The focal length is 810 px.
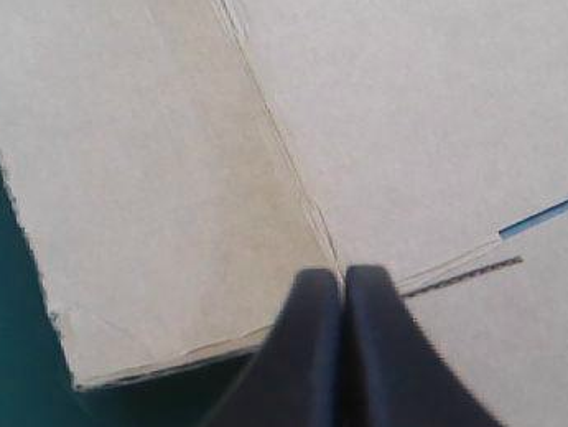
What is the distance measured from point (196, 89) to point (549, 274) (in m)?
0.147

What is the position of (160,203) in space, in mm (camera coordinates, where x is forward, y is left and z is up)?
(291, 43, 4)

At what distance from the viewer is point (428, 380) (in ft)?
0.286

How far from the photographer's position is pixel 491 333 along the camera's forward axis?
0.283 metres

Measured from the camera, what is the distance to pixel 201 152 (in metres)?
0.302

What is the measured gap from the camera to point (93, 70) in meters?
0.309

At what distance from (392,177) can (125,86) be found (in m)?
0.106

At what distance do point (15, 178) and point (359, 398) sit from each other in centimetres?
21.3

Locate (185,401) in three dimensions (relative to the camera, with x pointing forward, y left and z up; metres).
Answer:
(0.284, 0.032, -0.062)

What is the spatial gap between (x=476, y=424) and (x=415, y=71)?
24.8 cm

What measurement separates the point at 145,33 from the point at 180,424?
0.145 metres

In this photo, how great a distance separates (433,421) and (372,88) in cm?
24.4

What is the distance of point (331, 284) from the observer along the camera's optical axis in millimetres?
111

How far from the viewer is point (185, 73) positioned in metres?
0.314

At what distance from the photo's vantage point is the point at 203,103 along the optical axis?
1.018ft

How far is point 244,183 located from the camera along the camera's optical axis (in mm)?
300

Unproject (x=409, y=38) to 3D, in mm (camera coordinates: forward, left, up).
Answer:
(318, -50, 70)

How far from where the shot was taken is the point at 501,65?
31.1 centimetres
